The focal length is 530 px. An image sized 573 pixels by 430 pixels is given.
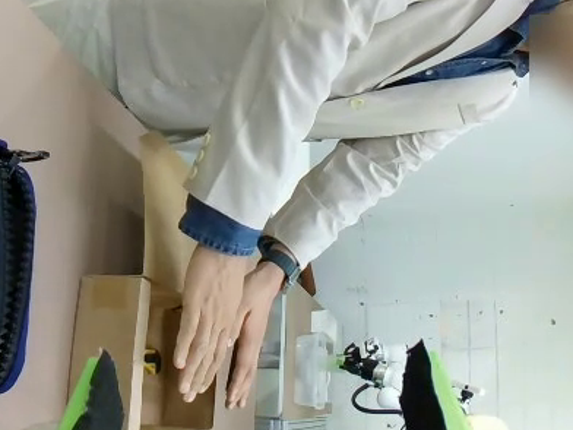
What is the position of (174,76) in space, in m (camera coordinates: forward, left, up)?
(0.747, 0.162, 0.203)

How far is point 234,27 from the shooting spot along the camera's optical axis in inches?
26.92

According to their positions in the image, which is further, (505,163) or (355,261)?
(355,261)

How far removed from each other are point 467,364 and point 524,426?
0.564 metres

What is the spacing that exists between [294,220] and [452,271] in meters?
2.747

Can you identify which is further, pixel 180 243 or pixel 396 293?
pixel 396 293

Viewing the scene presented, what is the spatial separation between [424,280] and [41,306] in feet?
10.134

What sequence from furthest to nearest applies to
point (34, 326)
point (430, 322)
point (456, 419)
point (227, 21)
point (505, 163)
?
point (430, 322), point (505, 163), point (227, 21), point (34, 326), point (456, 419)

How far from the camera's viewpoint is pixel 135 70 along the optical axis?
75.4 cm

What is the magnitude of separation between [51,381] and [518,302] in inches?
125.59

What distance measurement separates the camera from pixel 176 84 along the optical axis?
754 millimetres

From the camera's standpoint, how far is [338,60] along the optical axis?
1.820 ft

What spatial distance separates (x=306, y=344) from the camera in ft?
7.022

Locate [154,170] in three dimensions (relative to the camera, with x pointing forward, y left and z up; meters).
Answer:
(0.643, 0.164, 0.055)

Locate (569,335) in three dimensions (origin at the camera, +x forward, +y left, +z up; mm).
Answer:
(3002, -1818, -765)

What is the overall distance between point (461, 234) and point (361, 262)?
69.0 centimetres

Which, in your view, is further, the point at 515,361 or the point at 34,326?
the point at 515,361

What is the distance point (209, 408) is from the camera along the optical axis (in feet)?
2.439

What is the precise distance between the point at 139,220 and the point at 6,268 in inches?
15.44

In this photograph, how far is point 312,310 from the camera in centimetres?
239.7

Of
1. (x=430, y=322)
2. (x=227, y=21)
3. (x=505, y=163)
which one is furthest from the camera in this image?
(x=430, y=322)

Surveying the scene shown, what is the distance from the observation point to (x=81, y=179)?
0.609 metres

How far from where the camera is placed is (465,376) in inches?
122.77
